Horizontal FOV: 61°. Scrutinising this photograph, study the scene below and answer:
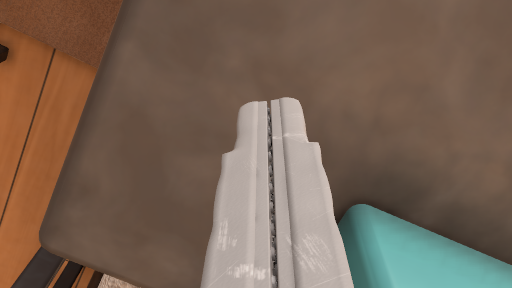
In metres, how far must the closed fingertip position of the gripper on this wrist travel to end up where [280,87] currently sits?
0.074

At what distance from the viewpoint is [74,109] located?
1066 mm

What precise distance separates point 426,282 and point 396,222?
50 mm

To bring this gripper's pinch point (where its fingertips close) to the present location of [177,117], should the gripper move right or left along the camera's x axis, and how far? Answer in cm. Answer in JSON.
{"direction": "left", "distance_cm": 5.1}

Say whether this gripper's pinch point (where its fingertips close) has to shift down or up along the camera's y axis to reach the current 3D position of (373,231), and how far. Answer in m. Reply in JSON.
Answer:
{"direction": "down", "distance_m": 0.058}

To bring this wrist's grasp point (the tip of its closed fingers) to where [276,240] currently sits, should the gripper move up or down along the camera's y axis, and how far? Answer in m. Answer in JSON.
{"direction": "down", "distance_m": 0.030}

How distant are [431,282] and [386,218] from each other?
0.049 meters

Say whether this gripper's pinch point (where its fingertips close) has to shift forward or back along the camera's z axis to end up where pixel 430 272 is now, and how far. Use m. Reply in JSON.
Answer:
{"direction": "forward", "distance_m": 0.058}

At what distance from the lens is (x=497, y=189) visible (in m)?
0.262

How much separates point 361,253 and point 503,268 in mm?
110

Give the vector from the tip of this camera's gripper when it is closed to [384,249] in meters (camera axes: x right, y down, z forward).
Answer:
(0.061, 0.064, 0.058)

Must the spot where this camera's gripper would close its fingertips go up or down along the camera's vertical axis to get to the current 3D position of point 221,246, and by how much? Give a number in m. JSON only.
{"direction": "down", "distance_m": 0.032}

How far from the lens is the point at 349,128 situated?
24.8 cm

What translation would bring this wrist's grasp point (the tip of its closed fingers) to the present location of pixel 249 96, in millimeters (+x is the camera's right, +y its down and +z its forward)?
(-10, -17, 73)

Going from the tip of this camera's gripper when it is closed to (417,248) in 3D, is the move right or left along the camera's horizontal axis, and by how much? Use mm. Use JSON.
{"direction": "right", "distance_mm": 85}

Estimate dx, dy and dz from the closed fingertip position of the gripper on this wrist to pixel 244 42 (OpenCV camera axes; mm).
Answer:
(-12, -44, 61)

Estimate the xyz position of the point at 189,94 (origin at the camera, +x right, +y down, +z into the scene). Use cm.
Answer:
(-3.7, -2.8, 24.1)

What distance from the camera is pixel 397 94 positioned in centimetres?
23.8

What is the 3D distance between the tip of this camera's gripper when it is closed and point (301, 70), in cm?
7.5

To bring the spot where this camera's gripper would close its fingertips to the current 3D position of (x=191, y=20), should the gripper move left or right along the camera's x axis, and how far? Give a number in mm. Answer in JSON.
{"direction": "left", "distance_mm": 39}
